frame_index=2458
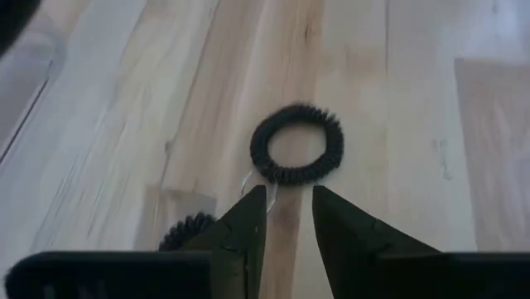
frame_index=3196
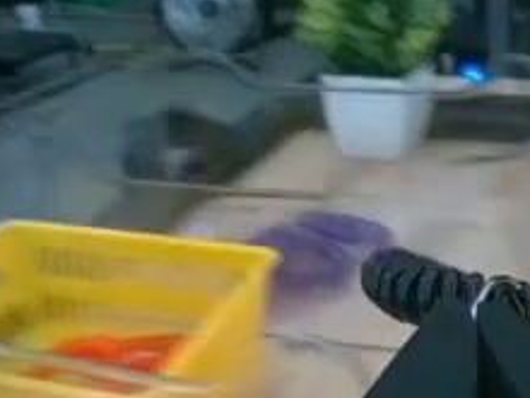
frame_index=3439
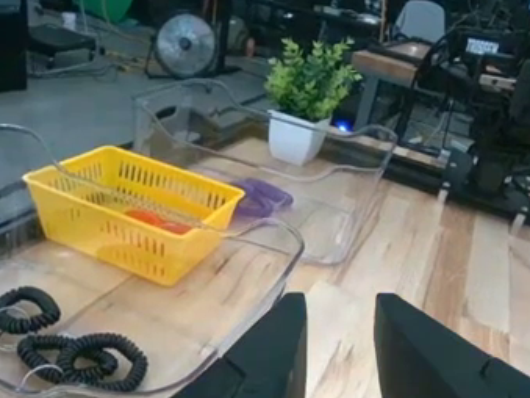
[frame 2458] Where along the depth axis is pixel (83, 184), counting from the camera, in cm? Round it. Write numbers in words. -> fourteen centimetres
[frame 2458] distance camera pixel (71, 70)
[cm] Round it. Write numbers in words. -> seventeen centimetres
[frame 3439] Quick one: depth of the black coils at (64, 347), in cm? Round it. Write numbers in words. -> thirty-two centimetres
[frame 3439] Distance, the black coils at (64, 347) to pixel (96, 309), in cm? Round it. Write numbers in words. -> six centimetres
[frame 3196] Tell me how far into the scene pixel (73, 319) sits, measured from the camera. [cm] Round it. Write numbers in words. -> forty-two centimetres
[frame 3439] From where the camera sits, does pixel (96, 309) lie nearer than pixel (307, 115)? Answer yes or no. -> yes
